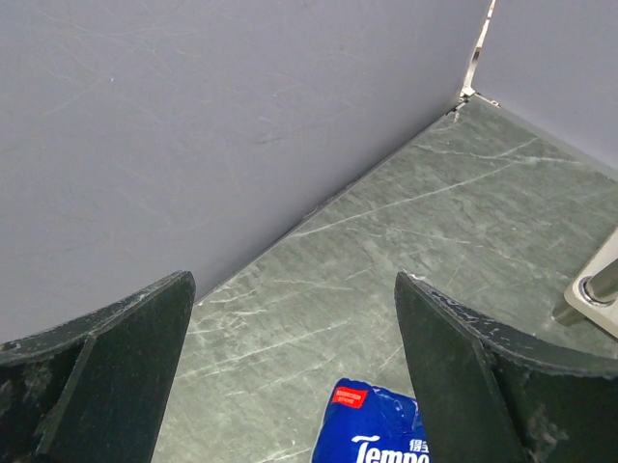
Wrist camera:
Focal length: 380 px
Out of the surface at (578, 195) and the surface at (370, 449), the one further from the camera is the surface at (578, 195).
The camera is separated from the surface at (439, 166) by 0.52 m.
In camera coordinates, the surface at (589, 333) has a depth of 0.39 m.
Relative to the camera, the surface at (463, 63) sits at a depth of 0.56 m.
